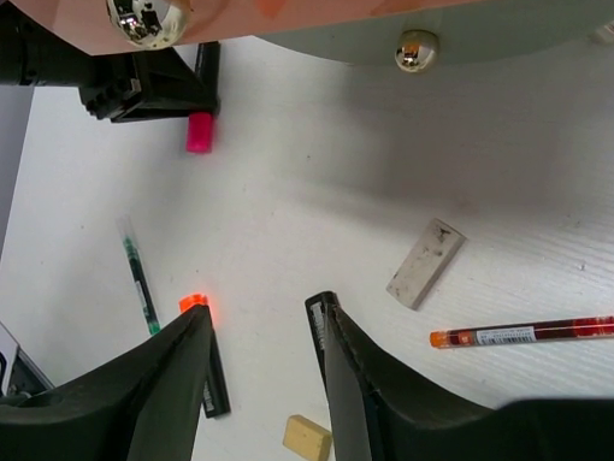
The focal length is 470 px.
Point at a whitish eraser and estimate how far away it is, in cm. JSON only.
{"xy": [426, 262], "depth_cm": 28.1}
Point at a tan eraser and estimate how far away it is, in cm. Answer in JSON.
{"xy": [307, 439], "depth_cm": 32.6}
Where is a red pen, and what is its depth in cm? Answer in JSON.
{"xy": [550, 330], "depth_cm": 24.0}
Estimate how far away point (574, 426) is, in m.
0.033
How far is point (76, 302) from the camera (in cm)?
58.3
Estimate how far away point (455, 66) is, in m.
0.290
